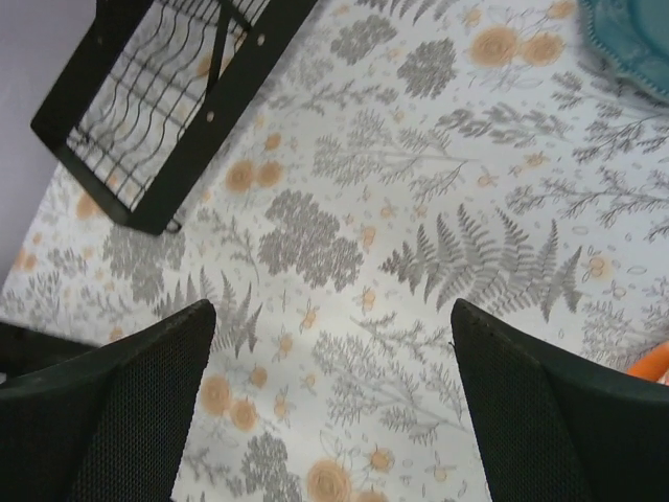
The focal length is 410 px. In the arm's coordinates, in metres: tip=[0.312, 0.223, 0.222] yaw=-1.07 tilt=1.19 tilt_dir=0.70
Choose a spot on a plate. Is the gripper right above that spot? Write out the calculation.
Plate: at (625, 30)
Going straight down, the gripper lands at: (448, 342)
Gap right in the picture ≈ 0.152 m
Gap up in the picture ≈ 0.226 m
Picture right, in the arm's axes = (cos(yaw), sin(yaw)) = (cos(-1.07), sin(-1.07)) = (0.480, -0.877)
Picture up, in the arm's axes = (-sin(yaw), cos(yaw)) = (0.877, 0.480)
Move = gap right × picture right + gap up × picture up = 0.152 × (0.480, -0.877) + 0.226 × (0.877, 0.480) = (0.271, -0.025) m
Target = tip + move = (0.312, 0.223) + (0.271, -0.025) = (0.583, 0.198) m
Distance to move = √(0.271² + (-0.025)²) = 0.272 m
Lined up (within 0.02 m)? 0.272 ≥ 0.02, so no
